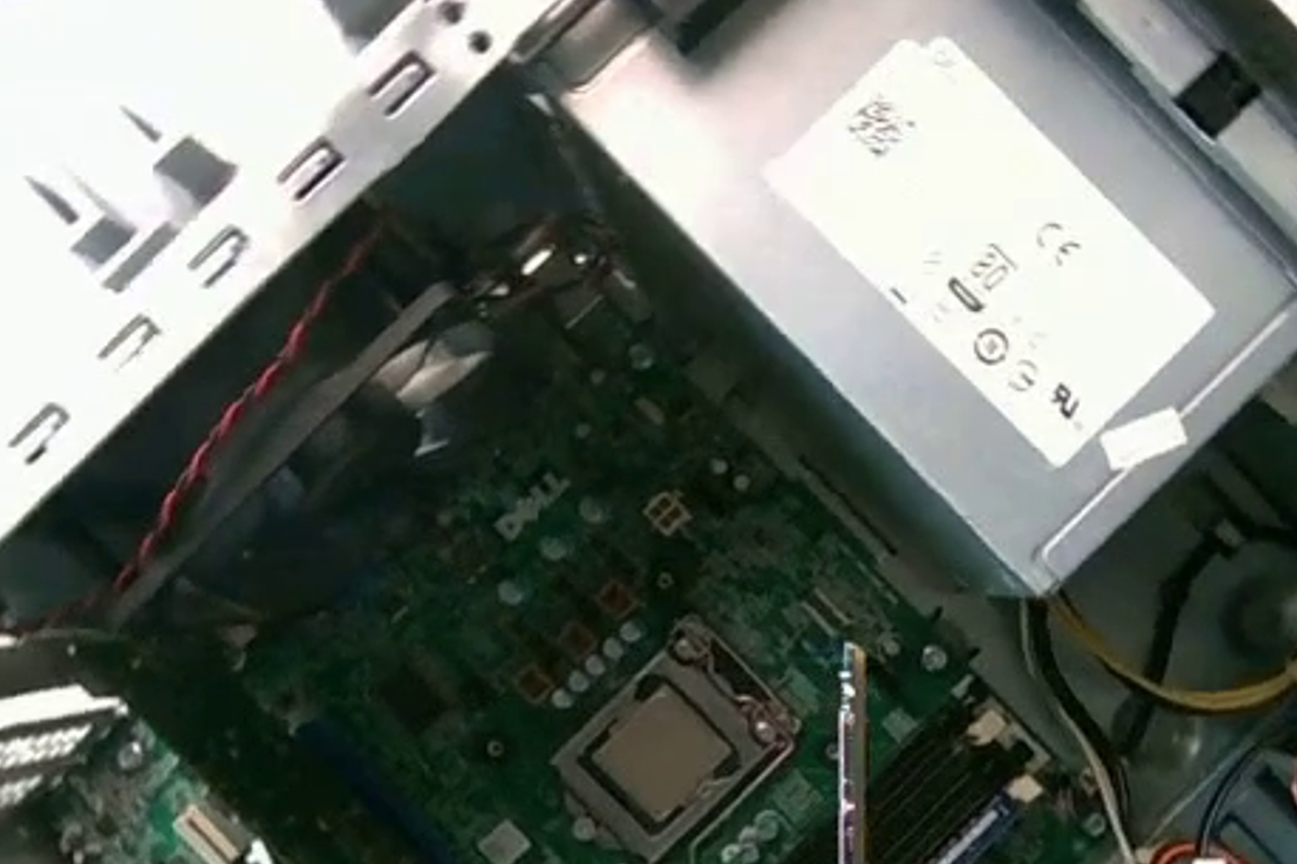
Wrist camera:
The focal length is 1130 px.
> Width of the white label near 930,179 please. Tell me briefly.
4.3 cm or so.
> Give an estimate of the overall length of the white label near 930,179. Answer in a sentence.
That's around 7.8 cm.
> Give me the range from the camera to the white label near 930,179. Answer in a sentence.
The depth is 21.0 cm.
